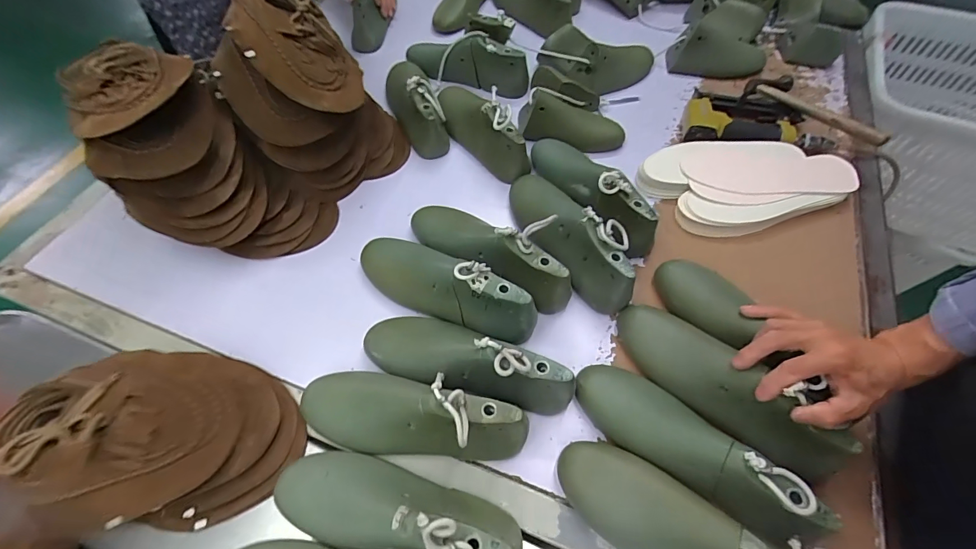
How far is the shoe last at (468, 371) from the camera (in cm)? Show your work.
Endpoints: (366, 334), (574, 390)
True size ≈ 25.3 cm
Size in the image = √((574 − 366)² + (390 − 334)²) = 215 px
Focal length ≈ 420 px
Distance from the camera = focal length × true size ÷ size in the image = 420 × 25.3 ÷ 215 = 49.4 cm
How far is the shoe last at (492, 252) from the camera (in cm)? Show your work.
Endpoints: (416, 211), (569, 300)
True size ≈ 24.1 cm
Size in the image = √((569 − 416)² + (300 − 211)²) = 177 px
Distance from the camera = focal length × true size ÷ size in the image = 420 × 24.1 ÷ 177 = 57.2 cm
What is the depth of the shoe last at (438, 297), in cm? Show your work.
Endpoints: (360, 257), (537, 318)
True size ≈ 23.8 cm
Size in the image = √((537 − 360)² + (318 − 257)²) = 187 px
Distance from the camera = focal length × true size ÷ size in the image = 420 × 23.8 ÷ 187 = 53.5 cm
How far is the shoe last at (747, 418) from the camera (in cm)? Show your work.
Endpoints: (616, 319), (845, 462)
True size ≈ 29.7 cm
Size in the image = √((845 − 616)² + (462 − 319)²) = 270 px
Distance from the camera = focal length × true size ÷ size in the image = 420 × 29.7 ÷ 270 = 46.2 cm
